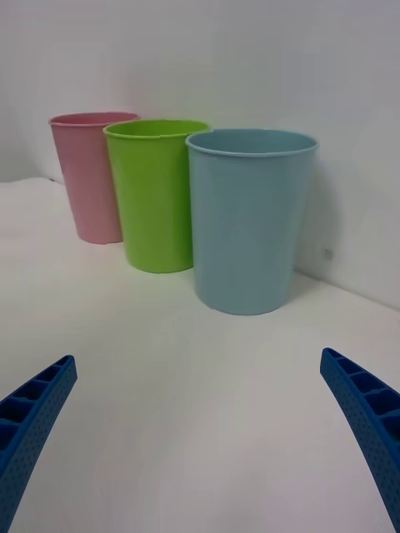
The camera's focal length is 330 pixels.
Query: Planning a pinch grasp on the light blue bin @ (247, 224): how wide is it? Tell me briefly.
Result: About 141 mm across.
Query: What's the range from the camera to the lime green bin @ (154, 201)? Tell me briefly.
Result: Close to 488 mm.
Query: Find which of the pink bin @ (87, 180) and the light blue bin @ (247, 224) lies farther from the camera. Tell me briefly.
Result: I'd go with the pink bin.
